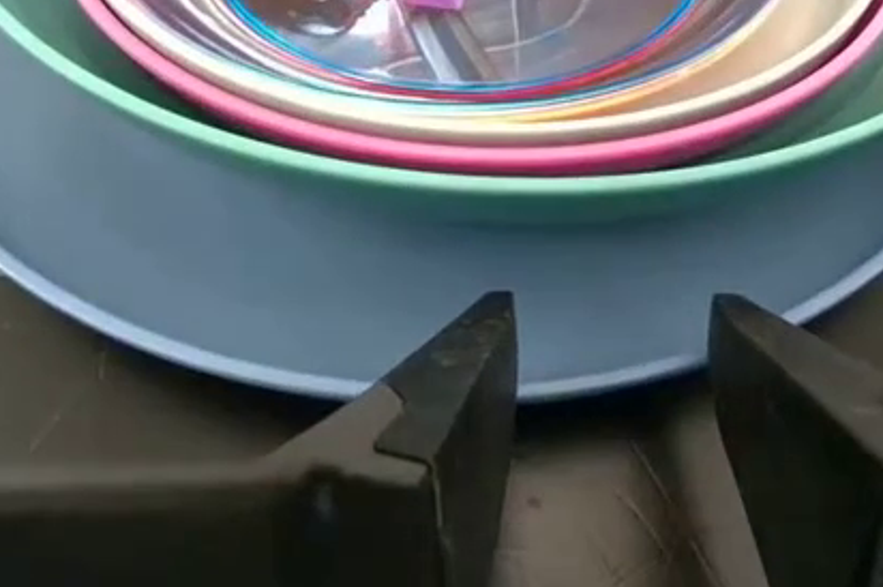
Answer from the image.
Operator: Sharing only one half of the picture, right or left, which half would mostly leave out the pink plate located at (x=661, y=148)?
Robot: left
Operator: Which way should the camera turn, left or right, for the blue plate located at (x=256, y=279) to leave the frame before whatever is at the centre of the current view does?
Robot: right
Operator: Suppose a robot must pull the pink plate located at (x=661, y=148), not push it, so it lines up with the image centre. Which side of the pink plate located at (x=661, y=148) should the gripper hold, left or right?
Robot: left
